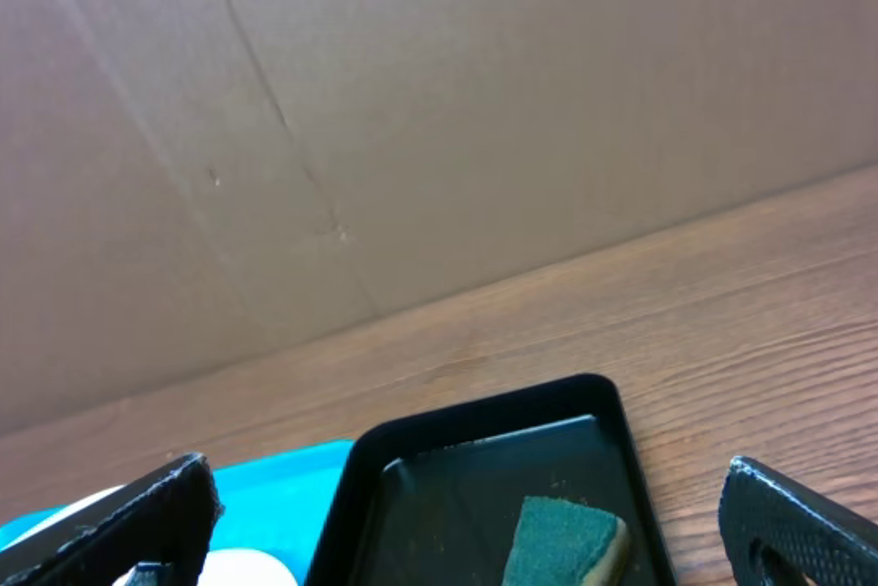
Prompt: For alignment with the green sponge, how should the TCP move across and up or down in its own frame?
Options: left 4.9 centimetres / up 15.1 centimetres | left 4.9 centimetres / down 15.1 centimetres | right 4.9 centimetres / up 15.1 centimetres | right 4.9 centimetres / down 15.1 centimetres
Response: right 4.9 centimetres / down 15.1 centimetres

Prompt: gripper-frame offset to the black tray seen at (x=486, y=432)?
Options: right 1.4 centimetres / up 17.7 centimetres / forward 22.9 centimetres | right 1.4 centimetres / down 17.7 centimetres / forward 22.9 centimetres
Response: right 1.4 centimetres / down 17.7 centimetres / forward 22.9 centimetres

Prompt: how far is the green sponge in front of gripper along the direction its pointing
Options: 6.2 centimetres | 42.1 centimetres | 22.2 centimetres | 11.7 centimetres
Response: 11.7 centimetres

